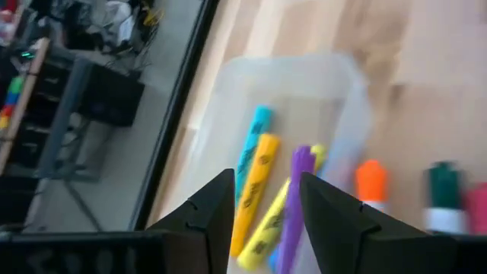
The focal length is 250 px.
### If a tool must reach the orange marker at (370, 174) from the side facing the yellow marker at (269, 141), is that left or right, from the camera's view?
Left

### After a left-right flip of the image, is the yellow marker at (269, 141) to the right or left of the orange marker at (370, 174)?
Right

